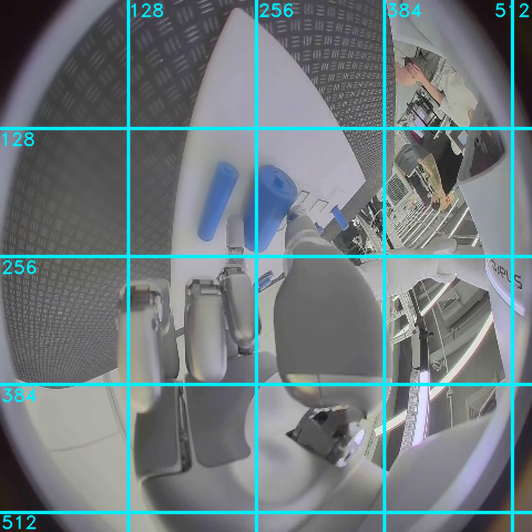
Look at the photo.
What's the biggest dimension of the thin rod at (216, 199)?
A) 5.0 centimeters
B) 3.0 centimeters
A
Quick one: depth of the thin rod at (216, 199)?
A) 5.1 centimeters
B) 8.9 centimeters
B
